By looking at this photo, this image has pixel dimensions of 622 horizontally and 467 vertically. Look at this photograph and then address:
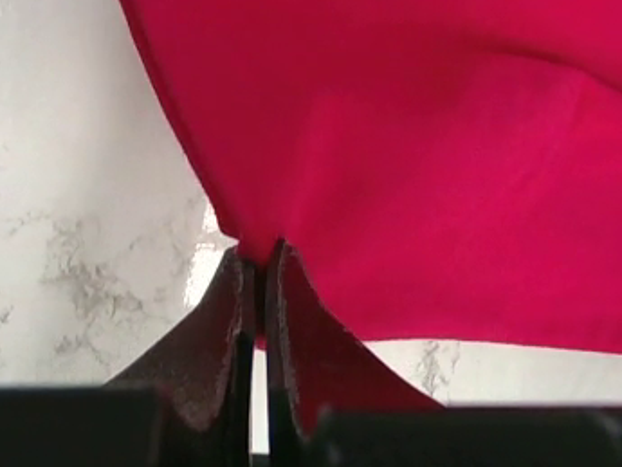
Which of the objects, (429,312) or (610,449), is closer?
(610,449)

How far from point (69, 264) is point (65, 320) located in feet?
0.083

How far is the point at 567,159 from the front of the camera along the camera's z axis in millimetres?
293

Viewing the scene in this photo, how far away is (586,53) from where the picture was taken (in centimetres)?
28.6

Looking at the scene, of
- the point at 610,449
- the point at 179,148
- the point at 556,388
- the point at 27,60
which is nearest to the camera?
the point at 610,449

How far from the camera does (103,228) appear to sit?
0.876 ft

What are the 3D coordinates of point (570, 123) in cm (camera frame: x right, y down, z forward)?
(10.4, -4.5, 28.7)

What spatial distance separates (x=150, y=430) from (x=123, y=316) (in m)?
0.261

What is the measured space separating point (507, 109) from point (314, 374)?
0.213 metres

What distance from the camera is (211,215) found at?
279 mm

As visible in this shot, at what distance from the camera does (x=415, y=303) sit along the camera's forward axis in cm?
29.1

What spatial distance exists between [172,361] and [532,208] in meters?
0.237

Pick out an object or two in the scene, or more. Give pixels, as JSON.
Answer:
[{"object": "pinched cloth", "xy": [256, 246]}]

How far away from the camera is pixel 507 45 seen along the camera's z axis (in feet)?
0.890

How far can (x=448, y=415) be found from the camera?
34 millimetres

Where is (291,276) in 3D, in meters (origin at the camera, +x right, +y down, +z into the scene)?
(-0.003, 0.007, 0.118)

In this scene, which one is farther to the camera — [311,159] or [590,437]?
[311,159]

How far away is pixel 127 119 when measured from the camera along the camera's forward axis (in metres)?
0.251
